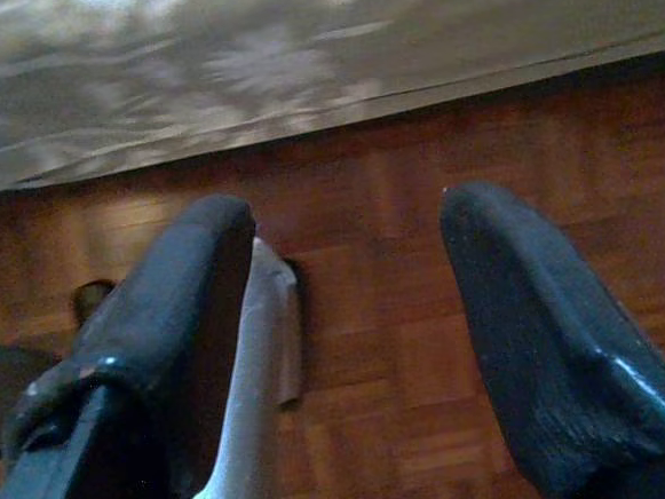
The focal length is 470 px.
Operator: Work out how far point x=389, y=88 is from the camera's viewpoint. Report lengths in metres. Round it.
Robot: That's 0.45 m.
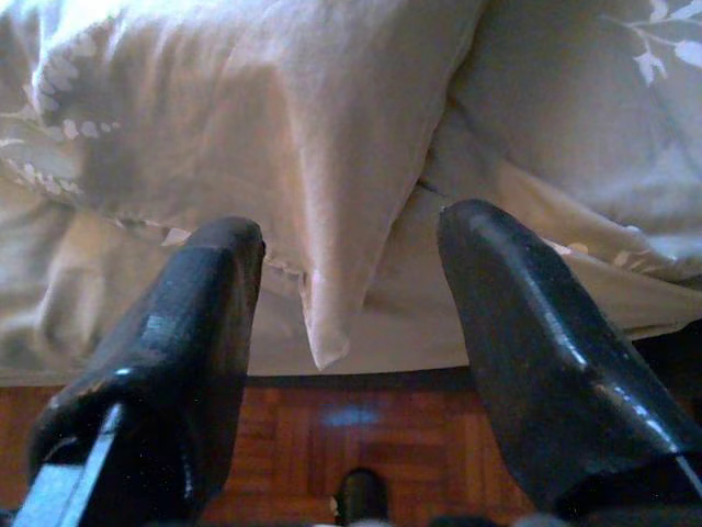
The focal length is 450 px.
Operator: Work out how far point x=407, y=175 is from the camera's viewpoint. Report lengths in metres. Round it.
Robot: That's 0.24 m.
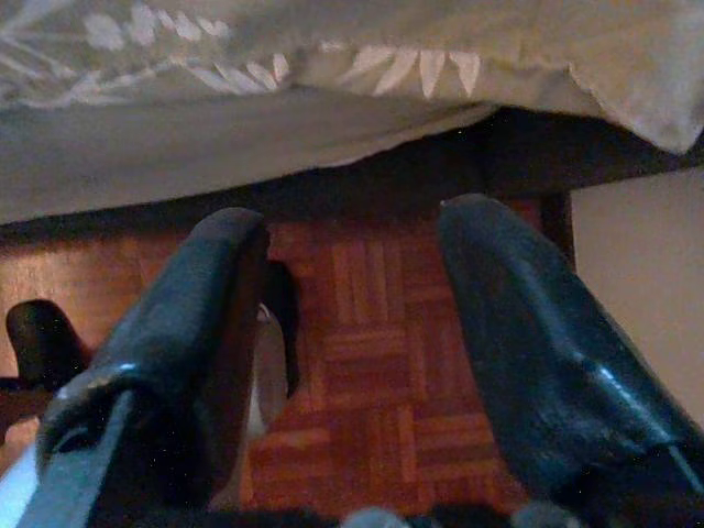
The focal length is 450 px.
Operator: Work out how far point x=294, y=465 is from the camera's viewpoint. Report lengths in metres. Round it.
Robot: That's 0.71 m.
